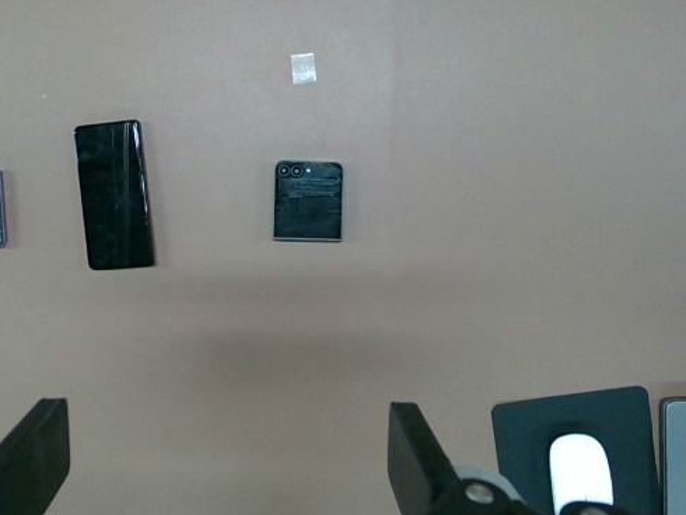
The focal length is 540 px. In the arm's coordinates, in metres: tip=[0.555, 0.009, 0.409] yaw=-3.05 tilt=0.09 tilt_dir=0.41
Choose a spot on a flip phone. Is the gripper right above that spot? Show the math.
Flip phone: pixel (310, 200)
Spot straight below the gripper: (287, 223)
Error right in the picture ≈ 0.024 m
Error up in the picture ≈ 0.023 m
Picture right, in the arm's axes = (cos(yaw), sin(yaw)) = (cos(-3.05), sin(-3.05)) = (-0.996, -0.091)
Picture up, in the arm's axes = (-sin(yaw), cos(yaw)) = (0.091, -0.996)
Move = error right × picture right + error up × picture up = 0.024 × (-0.996, -0.091) + 0.023 × (0.091, -0.996) = (-0.022, -0.025) m
Goal = tip + move = (0.555, 0.009) + (-0.022, -0.025) = (0.533, -0.016) m
Length of the move = √((-0.022)² + (-0.025)²) = 0.033 m
Lined up (within 0.02 m)? 0.033 ≥ 0.02, so no
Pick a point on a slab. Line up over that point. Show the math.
Slab: pixel (115, 196)
Spot straight below the gripper: (287, 223)
Error right in the picture ≈ -0.182 m
Error up in the picture ≈ 0.030 m
Picture right, in the arm's axes = (cos(yaw), sin(yaw)) = (cos(-3.05), sin(-3.05)) = (-0.996, -0.091)
Picture up, in the arm's axes = (-sin(yaw), cos(yaw)) = (0.091, -0.996)
Move = error right × picture right + error up × picture up = -0.182 × (-0.996, -0.091) + 0.030 × (0.091, -0.996) = (0.184, -0.013) m
Goal = tip + move = (0.555, 0.009) + (0.184, -0.013) = (0.739, -0.004) m
Length of the move = √(0.184² + (-0.013)²) = 0.184 m
Lined up before moving (within 0.02 m)? 0.184 ≥ 0.02, so no
